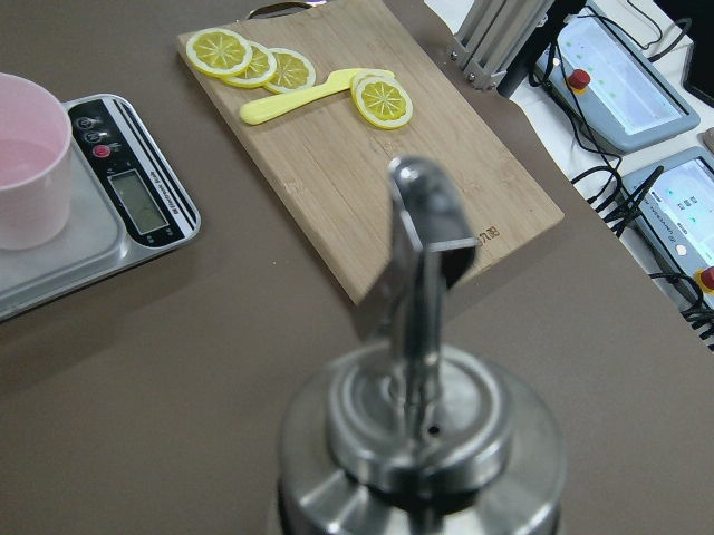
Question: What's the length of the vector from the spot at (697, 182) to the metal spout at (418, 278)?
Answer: roughly 79.4 centimetres

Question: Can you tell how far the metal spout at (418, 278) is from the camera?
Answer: roughly 12.5 centimetres

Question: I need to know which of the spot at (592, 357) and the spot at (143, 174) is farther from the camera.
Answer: the spot at (592, 357)

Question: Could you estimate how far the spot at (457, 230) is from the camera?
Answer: roughly 12.4 centimetres

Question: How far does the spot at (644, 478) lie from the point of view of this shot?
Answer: roughly 41.7 centimetres

